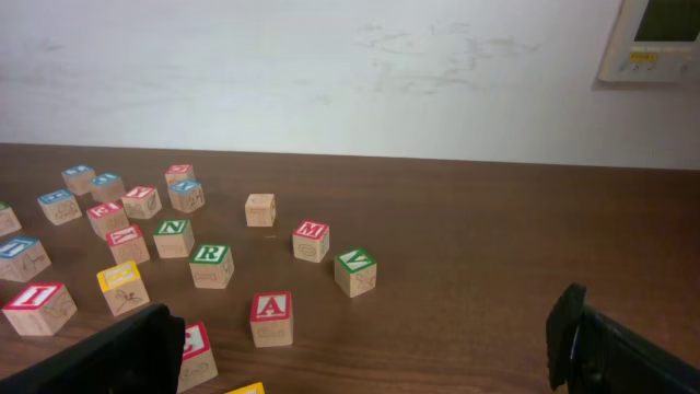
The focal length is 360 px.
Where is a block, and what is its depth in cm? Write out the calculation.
Position in the image: (270, 312)
Opposite edges: (271, 292), (271, 346)
Apparent size = 346 - 292 = 54 px
Real size ≈ 4.2 cm
Distance = focal length * real size / apparent size = 360 * 4.2 / 54 = 28.0 cm
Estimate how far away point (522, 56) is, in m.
0.524
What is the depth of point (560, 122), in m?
0.566
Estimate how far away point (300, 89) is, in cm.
57.7
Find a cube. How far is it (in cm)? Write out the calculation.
Position in the image: (42, 308)
Opposite edges: (23, 289), (59, 328)
Apparent size = sqrt((59 - 23)^2 + (328 - 289)^2) = 53 px
Real size ≈ 4.5 cm
Distance = focal length * real size / apparent size = 360 * 4.5 / 53 = 30.6 cm
